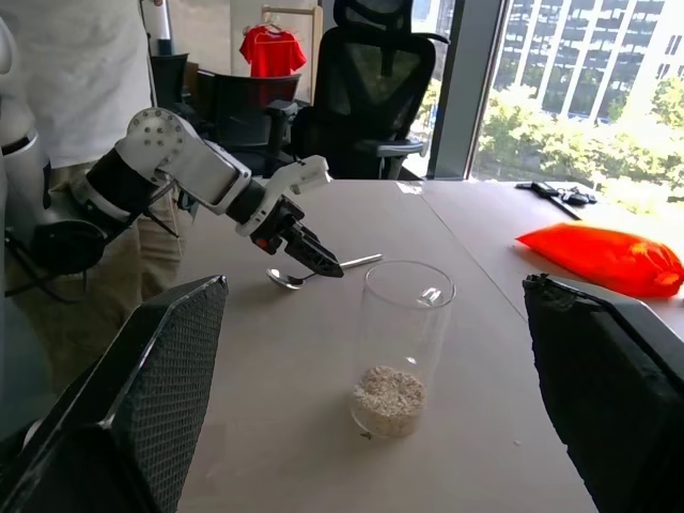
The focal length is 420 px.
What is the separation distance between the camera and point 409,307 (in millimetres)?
285

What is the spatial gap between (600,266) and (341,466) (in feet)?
1.372

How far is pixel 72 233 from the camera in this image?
396 mm

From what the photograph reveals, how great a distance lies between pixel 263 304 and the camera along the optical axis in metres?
0.455

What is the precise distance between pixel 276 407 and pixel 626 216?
0.743 m

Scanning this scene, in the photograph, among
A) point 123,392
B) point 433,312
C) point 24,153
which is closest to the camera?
point 123,392

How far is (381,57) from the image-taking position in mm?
1147

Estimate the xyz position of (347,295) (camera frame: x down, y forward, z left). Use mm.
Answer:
(33, 480, -8)

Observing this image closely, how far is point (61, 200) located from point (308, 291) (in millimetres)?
264

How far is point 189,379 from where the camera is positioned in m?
0.077

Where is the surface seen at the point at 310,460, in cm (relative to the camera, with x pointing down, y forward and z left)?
(14.1, 30.9, 2.2)

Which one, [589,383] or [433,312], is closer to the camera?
[589,383]

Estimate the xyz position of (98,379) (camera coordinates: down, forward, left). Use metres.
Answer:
(0.016, 0.061, 0.035)

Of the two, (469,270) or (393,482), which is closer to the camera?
(393,482)

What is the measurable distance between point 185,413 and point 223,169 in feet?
1.207

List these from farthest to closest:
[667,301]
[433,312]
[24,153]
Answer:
[667,301] → [24,153] → [433,312]

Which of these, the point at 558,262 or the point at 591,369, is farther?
the point at 558,262

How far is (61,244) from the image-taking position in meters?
0.396

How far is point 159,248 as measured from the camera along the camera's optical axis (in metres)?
0.899

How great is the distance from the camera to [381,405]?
1.057ft

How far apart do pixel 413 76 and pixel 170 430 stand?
47.35 inches

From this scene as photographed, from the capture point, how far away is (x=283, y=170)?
1.451ft

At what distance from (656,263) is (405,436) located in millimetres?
395
